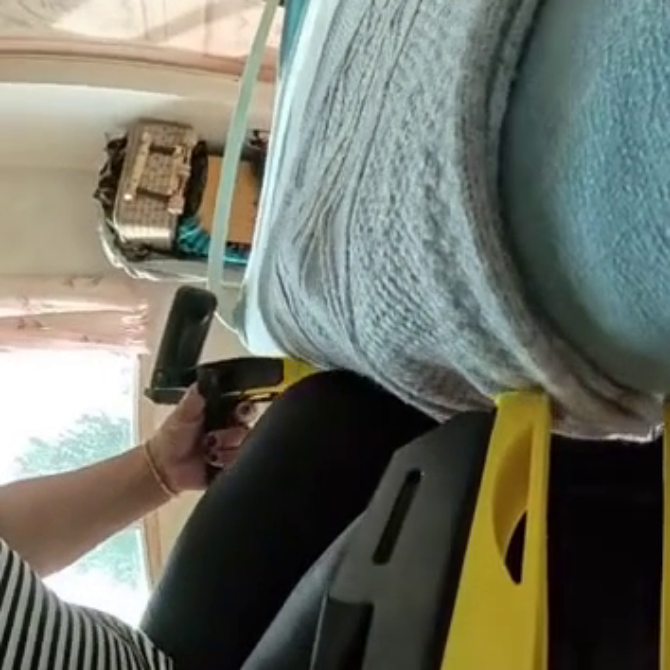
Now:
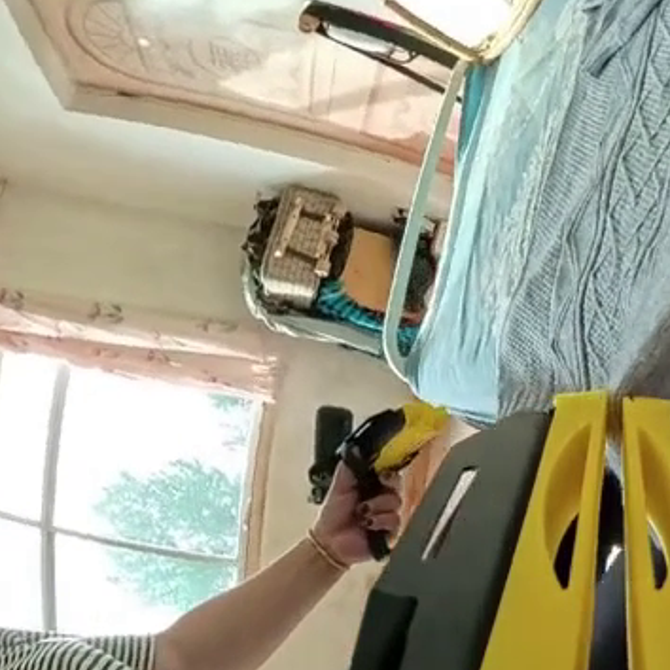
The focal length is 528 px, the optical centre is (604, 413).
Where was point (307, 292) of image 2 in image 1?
[164, 232]
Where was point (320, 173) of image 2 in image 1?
[166, 103]
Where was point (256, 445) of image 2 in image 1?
[137, 397]
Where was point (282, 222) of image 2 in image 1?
[132, 161]
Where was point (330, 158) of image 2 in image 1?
[174, 85]
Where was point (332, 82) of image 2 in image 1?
[164, 6]
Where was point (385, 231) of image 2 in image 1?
[243, 156]
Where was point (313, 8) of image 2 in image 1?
out of view
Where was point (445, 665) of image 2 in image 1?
on the gripper
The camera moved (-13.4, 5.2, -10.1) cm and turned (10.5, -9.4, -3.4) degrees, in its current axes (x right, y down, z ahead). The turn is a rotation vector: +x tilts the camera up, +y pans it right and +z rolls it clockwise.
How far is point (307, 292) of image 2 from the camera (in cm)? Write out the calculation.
Match in image 1: (164, 232)
Lens distortion: too large to triangulate
Depth by eye ≈ 218.2 cm
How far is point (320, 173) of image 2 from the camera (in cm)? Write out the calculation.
Match in image 1: (166, 103)
Lens distortion: too large to triangulate
Depth by eye ≈ 202.2 cm
